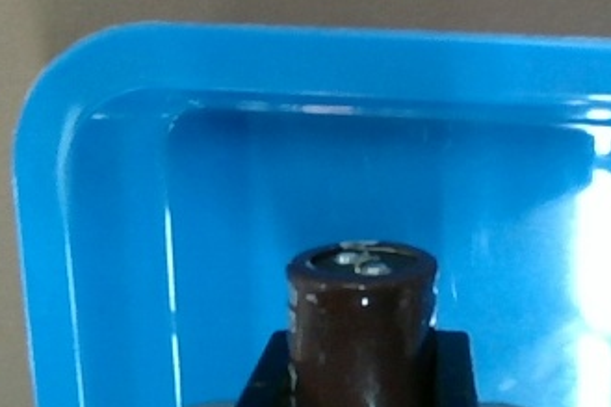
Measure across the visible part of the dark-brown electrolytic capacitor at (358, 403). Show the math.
Real span: about 2.5 cm
Opposite edges: (294, 403), (428, 403)
Span in the image = 428 - 294 = 134 px
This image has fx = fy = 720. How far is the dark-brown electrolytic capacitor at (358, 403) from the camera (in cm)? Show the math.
Distance from the camera = focal length * real span / span in the image = 720 * 2.5 / 134 = 13.4 cm
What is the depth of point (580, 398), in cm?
19.7
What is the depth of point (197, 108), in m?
0.18
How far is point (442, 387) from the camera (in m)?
0.14
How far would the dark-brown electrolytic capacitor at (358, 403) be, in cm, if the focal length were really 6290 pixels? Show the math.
Distance from the camera = focal length * real span / span in the image = 6290 * 2.5 / 134 = 117.4 cm
